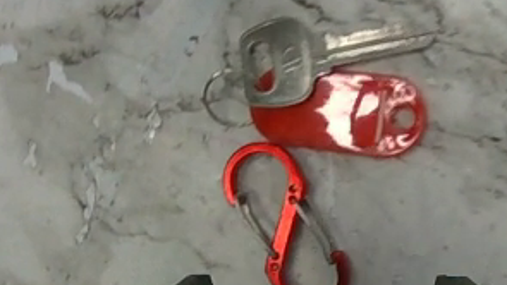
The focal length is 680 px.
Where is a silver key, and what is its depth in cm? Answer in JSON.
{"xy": [279, 47], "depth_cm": 18.5}
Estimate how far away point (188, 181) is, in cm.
19.7
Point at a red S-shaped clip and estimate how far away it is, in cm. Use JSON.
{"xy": [294, 208], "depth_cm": 18.8}
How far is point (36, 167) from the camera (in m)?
0.208
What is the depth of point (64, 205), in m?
0.207
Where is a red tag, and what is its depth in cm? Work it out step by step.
Pixel: (360, 114)
Opposite edges: (334, 150), (344, 73)
Span in the image = sqrt((344 - 334)**2 + (150 - 73)**2) = 78 px
Physical span ~ 2.1 cm
Depth = focal length * physical span / span in the image = 680 * 2.1 / 78 = 18.3 cm
